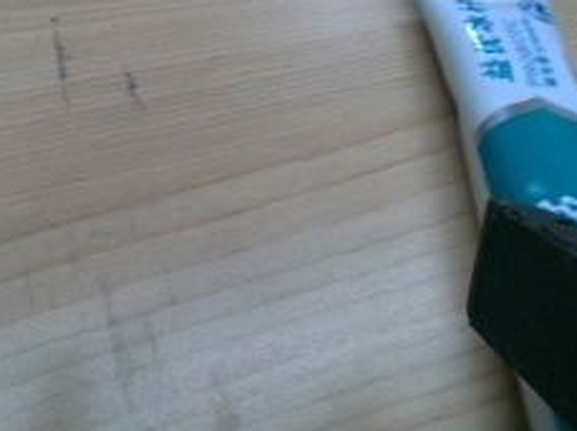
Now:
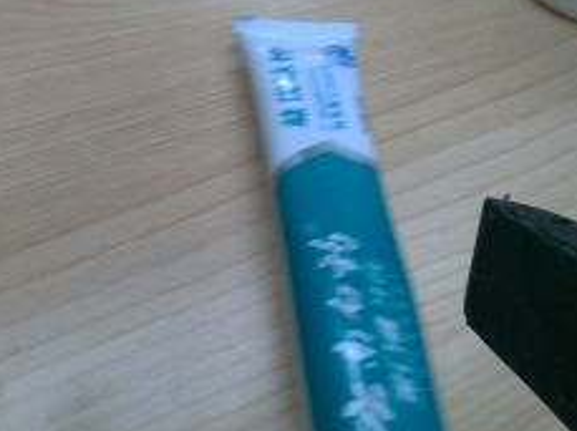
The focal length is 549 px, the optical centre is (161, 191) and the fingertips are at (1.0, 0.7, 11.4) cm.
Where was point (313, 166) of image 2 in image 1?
[525, 123]
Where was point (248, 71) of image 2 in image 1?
[428, 23]
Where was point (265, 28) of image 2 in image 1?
out of view
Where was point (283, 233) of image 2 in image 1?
[488, 195]
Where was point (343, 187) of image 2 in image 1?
[565, 148]
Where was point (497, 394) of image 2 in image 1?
out of view
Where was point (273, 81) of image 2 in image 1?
[467, 31]
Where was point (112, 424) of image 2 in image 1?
[287, 393]
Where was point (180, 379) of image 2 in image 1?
[364, 350]
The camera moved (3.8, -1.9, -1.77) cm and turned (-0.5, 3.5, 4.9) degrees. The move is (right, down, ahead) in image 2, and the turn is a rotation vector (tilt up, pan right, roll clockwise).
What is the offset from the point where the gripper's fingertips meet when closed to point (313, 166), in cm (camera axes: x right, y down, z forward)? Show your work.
Same point in image 1: (525, 123)
Lens distortion: small
Without the rotation = (525, 123) rotated by (0.5, -3.5, -4.9) degrees = (472, 92)
Shift in x = 472 - 313 = 159 px
Pixels from centre = 472 - 161 = 311 px
Depth = (focal length * move right - pixels from centre * move ahead) / shift = (549 * 3.8 - 311 * (-1.77)) / 159 = (2086.2 - (-550.47)) / 159 = 2636.67 / 159 = 16.6 cm
Right of the camera = (x - centre x) * depth / focal length = (313 - 161) * 16.6 / 549 = 4.6 cm
Down from the camera = (y - centre y) * depth / focal length = (166 - 191) * 16.6 / 549 = -0.8 cm
Offset = (right, down, depth) - fingertips = (4.6, -0.8, 16.6) - (1.0, 0.7, 11.4) = (3.6, -1.5, 5.2) cm
Would closing now pinch that exact spot? no
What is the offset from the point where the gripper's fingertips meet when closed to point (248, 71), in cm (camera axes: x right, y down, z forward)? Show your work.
Same point in image 1: (428, 23)
Lens distortion: small
Without the rotation = (428, 23) rotated by (0.5, -3.5, -4.9) degrees = (373, 2)
Shift in x = 373 - 248 = 125 px
Pixels from centre = 373 - 161 = 212 px
Depth = (focal length * move right - pixels from centre * move ahead) / shift = (549 * 3.8 - 212 * (-1.77)) / 125 = (2086.2 - (-375.24)) / 125 = 2461.44 / 125 = 19.7 cm
Right of the camera = (x - centre x) * depth / focal length = (248 - 161) * 19.7 / 549 = 3.1 cm
Down from the camera = (y - centre y) * depth / focal length = (71 - 191) * 19.7 / 549 = -4.3 cm
Offset = (right, down, depth) - fingertips = (3.1, -4.3, 19.7) - (1.0, 0.7, 11.4) = (2.1, -5.0, 8.3) cm
Would closing now pinch that exact spot? no
